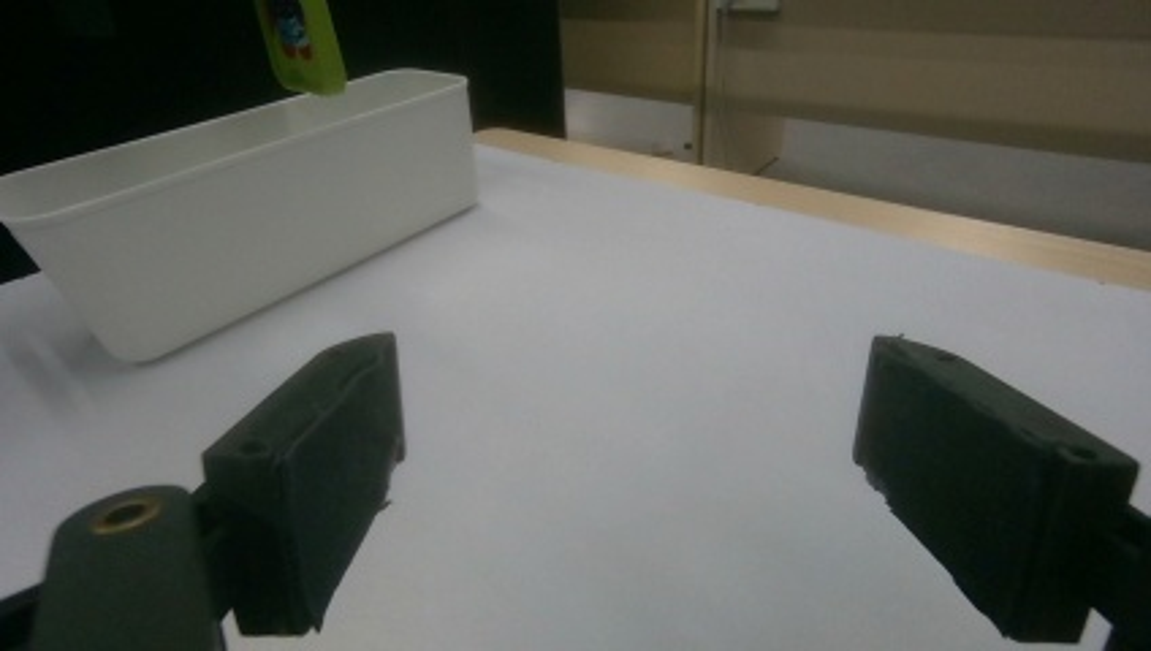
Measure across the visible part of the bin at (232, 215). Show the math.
Real size: about 25.6 cm
Opposite edges: (47, 275), (474, 160)
Size in pixels = sqrt((474 - 47)^2 + (275 - 160)^2) = 442 px
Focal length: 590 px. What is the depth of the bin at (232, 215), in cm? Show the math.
Distance = focal length * real size / size in pixels = 590 * 25.6 / 442 = 34.2 cm
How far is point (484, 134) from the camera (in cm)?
67.3
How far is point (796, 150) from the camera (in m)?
2.34
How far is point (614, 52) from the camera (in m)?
1.88
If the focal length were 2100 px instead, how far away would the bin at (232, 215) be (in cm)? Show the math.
Distance = focal length * real size / size in pixels = 2100 * 25.6 / 442 = 121.6 cm
